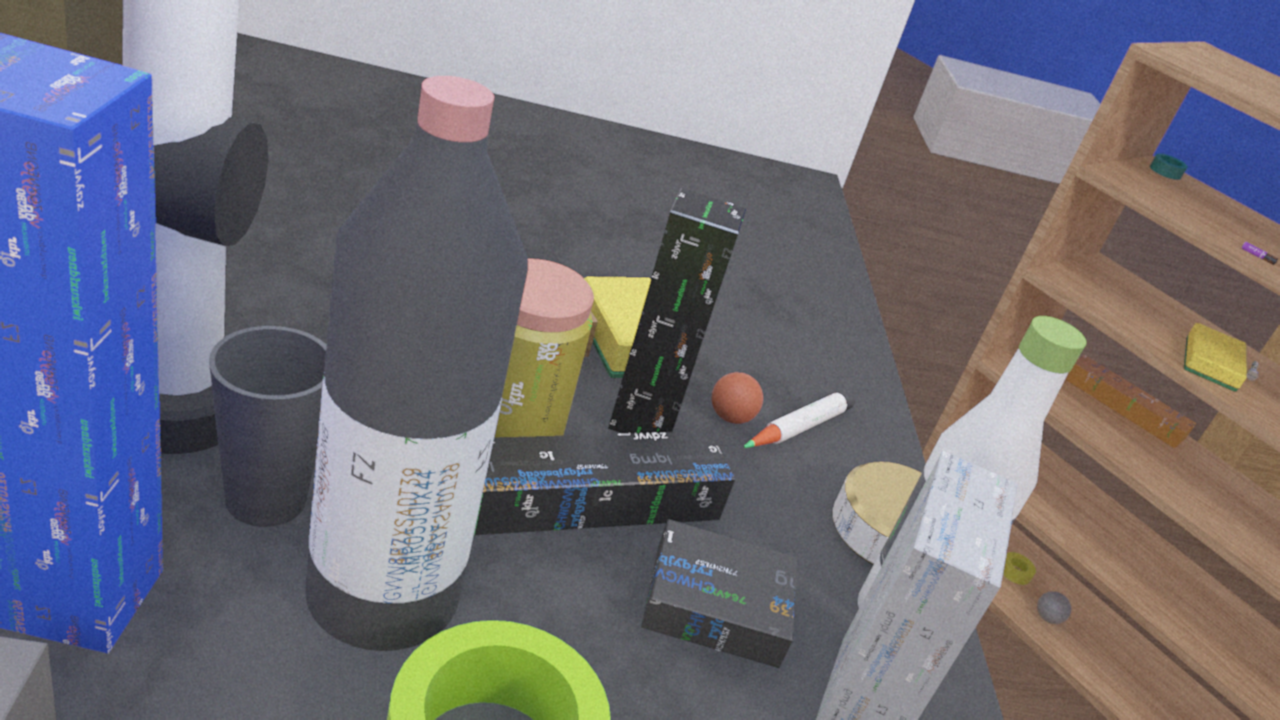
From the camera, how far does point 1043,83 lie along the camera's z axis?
366.3 centimetres

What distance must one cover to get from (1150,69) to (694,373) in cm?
98.6

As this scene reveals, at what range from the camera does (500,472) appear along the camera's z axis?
2.194 feet

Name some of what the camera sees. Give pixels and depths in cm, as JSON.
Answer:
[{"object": "bottle", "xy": [413, 379], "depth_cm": 48.2}, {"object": "marker", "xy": [804, 418], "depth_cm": 83.8}]

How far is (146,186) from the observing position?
17.87 inches

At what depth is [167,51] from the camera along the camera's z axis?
1.788 feet

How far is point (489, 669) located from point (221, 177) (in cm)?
29.8

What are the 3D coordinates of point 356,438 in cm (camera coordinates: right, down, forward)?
(-13.5, 3.7, 50.8)

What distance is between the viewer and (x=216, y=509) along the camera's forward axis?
643mm

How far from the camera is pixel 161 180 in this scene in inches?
22.44

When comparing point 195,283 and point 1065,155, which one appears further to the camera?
point 1065,155

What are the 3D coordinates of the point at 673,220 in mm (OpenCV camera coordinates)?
(22, -90, 693)

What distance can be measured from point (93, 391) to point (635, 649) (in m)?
0.331

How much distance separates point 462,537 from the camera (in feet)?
1.868

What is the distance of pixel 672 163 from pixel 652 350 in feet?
1.672

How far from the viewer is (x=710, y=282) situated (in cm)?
71.1

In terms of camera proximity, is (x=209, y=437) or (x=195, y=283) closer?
(x=195, y=283)
